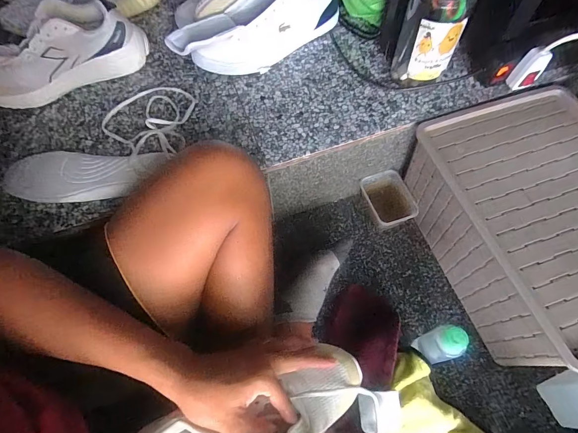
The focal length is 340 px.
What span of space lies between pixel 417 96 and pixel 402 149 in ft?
0.31

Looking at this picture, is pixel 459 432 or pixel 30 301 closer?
pixel 30 301

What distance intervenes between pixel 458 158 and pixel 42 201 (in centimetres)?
62.6

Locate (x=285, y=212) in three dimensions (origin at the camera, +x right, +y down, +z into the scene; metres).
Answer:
(-0.007, -0.008, 0.666)

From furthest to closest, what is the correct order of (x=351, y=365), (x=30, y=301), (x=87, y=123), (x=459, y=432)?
(x=87, y=123), (x=459, y=432), (x=351, y=365), (x=30, y=301)

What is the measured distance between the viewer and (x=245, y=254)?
0.44m

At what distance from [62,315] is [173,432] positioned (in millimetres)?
160

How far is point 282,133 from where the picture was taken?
55.7 cm

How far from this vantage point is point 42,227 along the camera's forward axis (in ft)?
1.62

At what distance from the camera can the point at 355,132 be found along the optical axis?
55.7 centimetres

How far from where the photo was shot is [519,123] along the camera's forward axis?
22.19 inches

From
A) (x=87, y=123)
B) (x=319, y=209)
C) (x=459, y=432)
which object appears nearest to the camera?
(x=459, y=432)

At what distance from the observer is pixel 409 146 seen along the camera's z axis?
0.63m

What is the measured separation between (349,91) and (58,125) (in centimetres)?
49.7

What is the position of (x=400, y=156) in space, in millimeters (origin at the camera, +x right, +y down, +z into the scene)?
(209, -113, 644)

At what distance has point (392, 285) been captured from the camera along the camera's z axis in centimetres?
62.3

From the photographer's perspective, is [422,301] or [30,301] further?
[422,301]

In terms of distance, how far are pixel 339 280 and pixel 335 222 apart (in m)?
0.12

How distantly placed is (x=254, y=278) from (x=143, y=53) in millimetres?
471

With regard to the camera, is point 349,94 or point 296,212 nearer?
point 349,94

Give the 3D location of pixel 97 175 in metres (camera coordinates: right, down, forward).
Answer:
(-0.284, -0.061, 0.511)

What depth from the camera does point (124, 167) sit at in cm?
51.2

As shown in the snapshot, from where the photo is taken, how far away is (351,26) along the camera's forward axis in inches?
26.85
